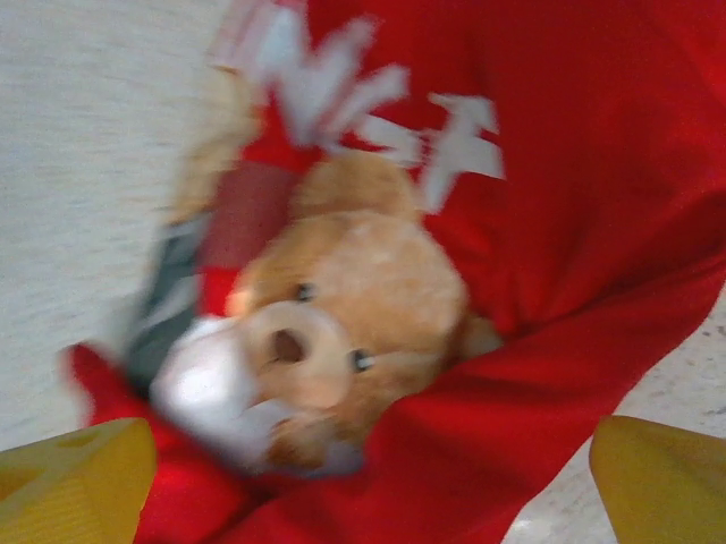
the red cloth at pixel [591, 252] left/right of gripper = right
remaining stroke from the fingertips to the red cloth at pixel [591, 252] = 5 cm
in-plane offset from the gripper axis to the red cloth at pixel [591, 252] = right 6 cm, up 2 cm
